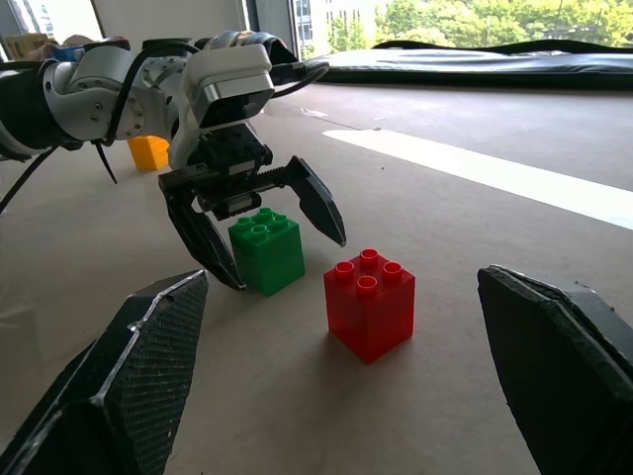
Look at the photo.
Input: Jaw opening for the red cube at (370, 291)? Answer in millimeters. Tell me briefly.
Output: About 41mm.
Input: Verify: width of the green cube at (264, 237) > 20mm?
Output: Yes.
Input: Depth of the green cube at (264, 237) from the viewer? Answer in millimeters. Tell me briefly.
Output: 221mm, roughly.
